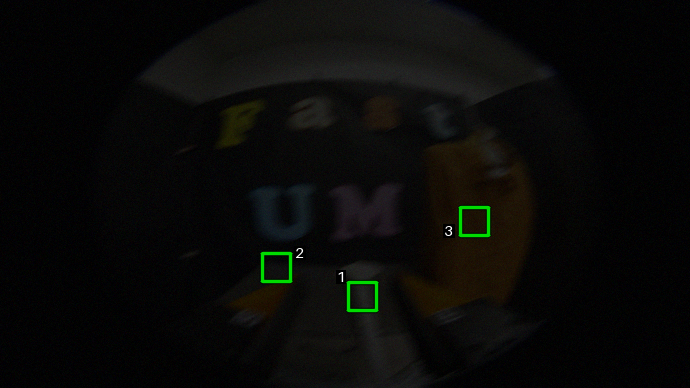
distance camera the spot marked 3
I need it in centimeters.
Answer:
The spot marked 3 sits about 38.0 cm away.
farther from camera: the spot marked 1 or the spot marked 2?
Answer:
That would be the spot marked 2.
